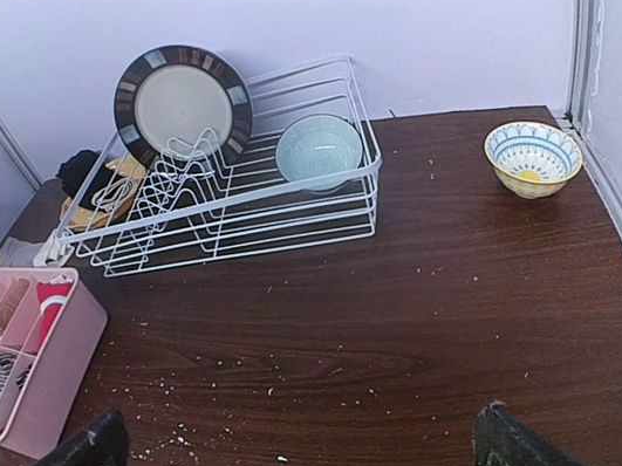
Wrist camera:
Prompt: Determine whether the point at <224, 221> is positioned farther from the camera than the point at <382, 348>.
Response: yes

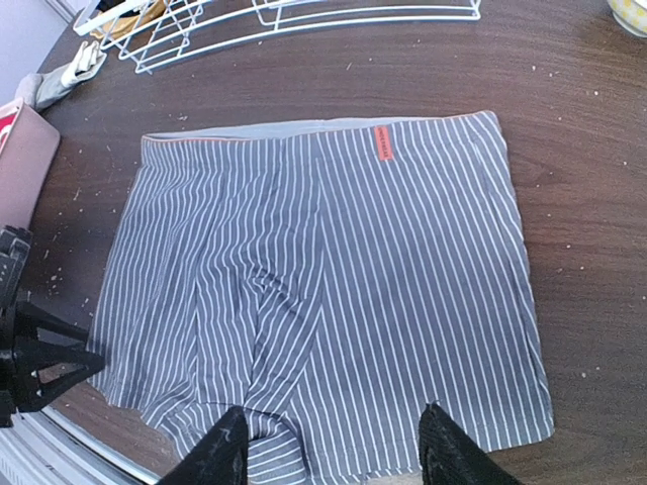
Prompt: Determine whether the point at <473, 382> is positioned farther from the camera than the point at <171, 29>.
Response: no

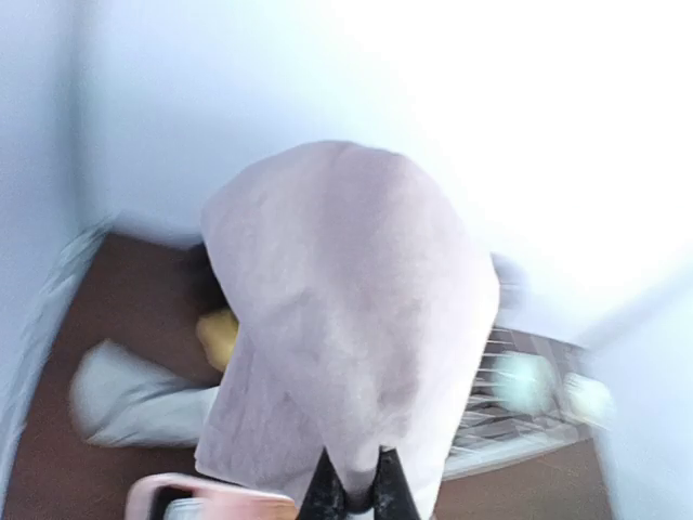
Prompt: Determine whether the point at <579, 498> is positioned farther from the camera than the point at <614, 414>.
Response: no

